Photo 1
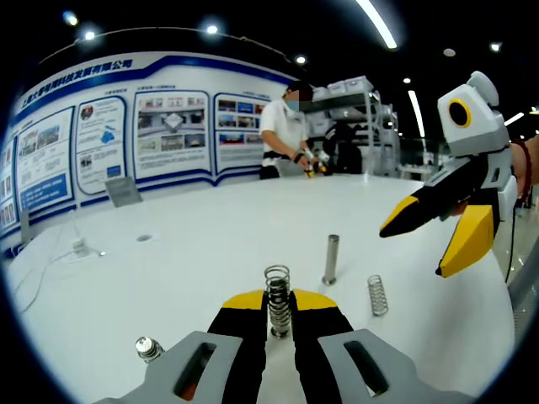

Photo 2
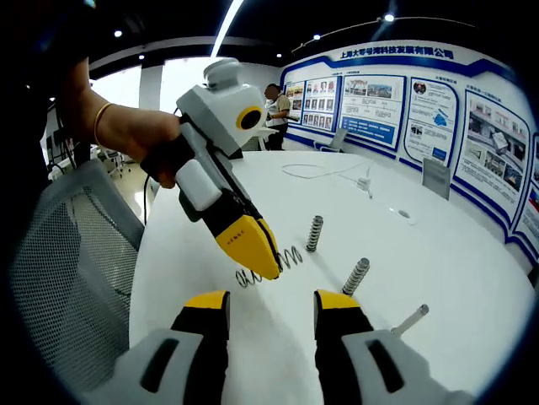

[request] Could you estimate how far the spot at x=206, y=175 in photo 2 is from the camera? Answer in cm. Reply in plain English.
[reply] The spot at x=206, y=175 in photo 2 sits about 10.5 cm away.
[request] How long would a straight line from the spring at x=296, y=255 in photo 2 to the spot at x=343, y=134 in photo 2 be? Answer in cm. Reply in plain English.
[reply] approx 268.4 cm
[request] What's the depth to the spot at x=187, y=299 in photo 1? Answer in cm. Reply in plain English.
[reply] 16.0 cm from the camera.
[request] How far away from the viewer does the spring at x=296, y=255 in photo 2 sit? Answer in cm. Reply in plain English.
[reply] I'd say 24.7 cm.
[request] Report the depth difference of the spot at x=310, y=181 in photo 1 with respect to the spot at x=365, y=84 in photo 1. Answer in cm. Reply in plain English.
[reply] Close to -62.1 cm.
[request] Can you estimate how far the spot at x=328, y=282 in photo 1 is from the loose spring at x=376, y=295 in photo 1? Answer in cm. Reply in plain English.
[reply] It's about 5.8 cm.
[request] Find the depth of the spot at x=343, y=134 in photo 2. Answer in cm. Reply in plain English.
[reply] Somewhere near 240.4 cm.
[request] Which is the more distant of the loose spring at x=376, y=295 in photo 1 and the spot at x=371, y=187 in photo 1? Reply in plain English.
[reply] The spot at x=371, y=187 in photo 1, by depth.
